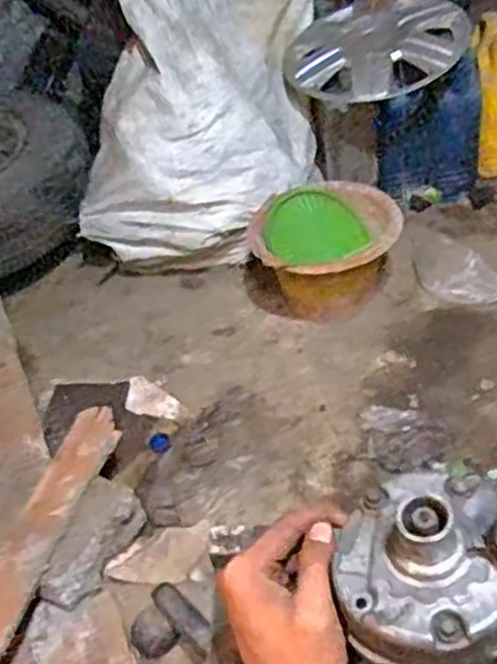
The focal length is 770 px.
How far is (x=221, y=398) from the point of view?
121.8 centimetres

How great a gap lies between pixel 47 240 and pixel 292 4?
66.0 cm

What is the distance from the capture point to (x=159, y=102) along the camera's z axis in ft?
4.25

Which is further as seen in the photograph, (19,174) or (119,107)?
(19,174)

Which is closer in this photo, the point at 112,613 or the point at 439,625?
the point at 439,625

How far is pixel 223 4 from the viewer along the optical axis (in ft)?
4.73

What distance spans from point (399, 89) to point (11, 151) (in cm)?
74.3

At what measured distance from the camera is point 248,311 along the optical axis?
1.31 m

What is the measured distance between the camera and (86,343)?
1356 mm

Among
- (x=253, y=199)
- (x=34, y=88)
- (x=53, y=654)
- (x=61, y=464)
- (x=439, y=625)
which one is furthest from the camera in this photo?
(x=34, y=88)

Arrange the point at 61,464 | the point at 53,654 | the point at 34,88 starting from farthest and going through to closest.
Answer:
1. the point at 34,88
2. the point at 61,464
3. the point at 53,654

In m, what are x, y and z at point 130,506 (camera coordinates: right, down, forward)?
(-0.153, 0.226, 1.003)

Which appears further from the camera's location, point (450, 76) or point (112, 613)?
point (450, 76)

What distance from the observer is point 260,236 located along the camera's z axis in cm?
125.7

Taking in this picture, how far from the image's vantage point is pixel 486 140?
149.1 centimetres

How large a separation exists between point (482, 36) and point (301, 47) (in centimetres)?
34.8

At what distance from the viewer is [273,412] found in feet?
3.83

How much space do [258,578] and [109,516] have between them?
579 mm

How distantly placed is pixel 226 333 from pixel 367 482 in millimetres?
359

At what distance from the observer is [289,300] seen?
4.338ft

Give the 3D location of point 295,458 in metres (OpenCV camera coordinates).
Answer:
(0.069, 0.183, 1.109)

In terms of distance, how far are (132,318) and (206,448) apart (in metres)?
0.34

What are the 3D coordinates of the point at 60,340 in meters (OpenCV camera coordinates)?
(-0.328, 0.016, 1.368)
